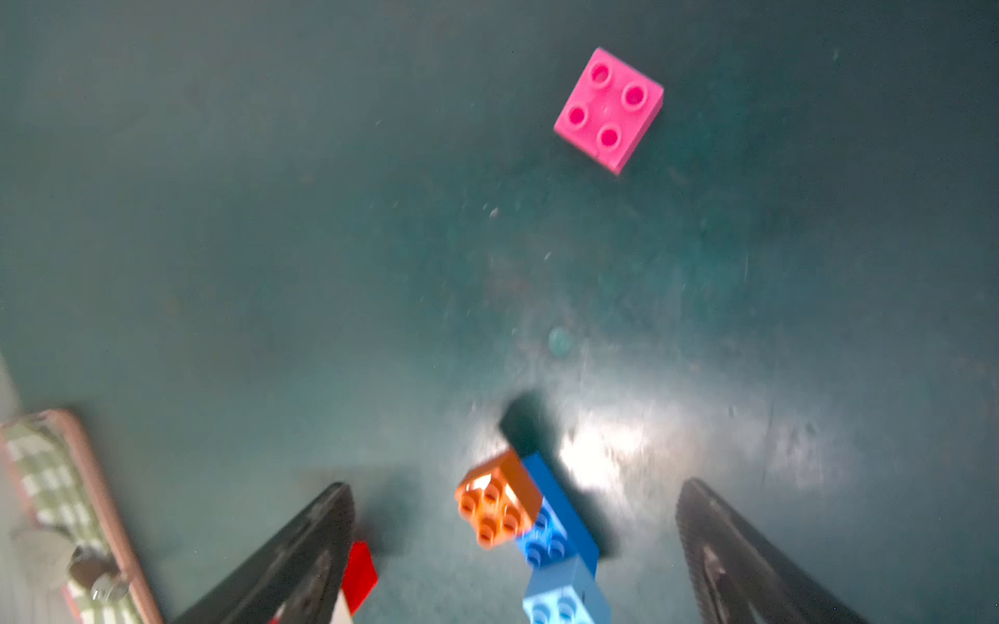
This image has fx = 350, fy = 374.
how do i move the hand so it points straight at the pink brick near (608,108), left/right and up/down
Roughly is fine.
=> Right 4 cm / up 9 cm.
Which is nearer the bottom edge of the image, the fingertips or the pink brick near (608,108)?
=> The fingertips.
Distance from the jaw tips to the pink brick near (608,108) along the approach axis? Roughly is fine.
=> 10 cm.
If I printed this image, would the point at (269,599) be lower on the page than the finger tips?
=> Yes.
